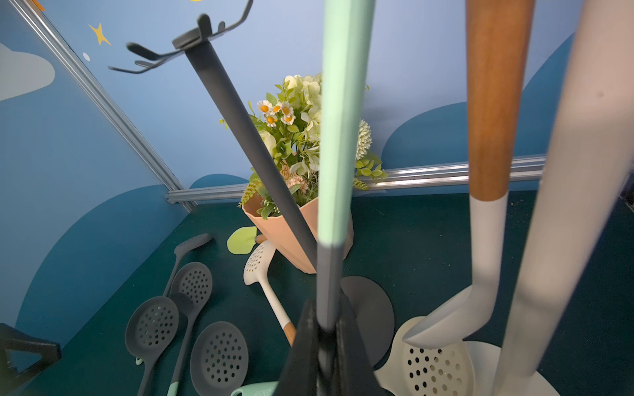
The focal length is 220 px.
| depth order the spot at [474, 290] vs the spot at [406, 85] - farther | The spot at [406, 85]. |
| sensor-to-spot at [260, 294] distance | 471 mm. |
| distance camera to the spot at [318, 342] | 75 mm. |
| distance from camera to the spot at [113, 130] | 703 mm. |
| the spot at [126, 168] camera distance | 728 mm. |
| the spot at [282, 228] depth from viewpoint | 371 mm. |
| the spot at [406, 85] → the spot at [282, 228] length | 324 mm. |
